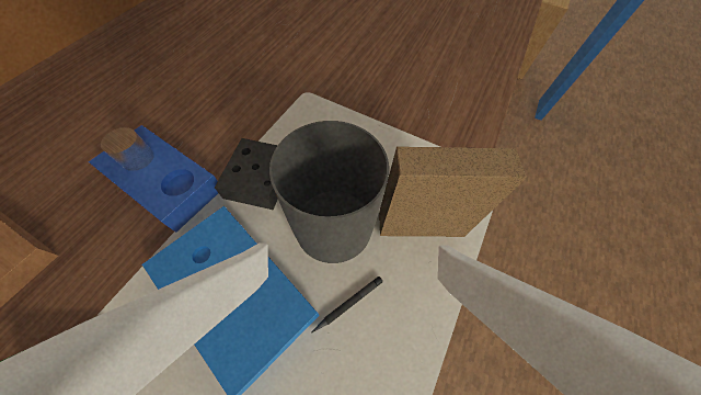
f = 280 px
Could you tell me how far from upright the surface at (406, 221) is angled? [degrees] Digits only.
0
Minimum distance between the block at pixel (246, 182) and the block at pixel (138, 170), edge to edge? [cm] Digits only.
0.6
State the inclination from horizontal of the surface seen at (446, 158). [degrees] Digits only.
0
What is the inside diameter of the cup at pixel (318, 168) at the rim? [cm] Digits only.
9.4
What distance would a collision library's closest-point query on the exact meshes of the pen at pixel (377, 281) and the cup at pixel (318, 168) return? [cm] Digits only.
3.3
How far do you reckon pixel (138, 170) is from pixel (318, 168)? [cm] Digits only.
21.8
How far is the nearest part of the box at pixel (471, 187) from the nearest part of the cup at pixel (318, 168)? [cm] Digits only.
0.7
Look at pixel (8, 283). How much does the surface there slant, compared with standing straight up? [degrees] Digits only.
0
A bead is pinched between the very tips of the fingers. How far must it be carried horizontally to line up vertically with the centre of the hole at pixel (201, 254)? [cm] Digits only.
16.2
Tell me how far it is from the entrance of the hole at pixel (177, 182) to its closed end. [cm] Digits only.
1.0
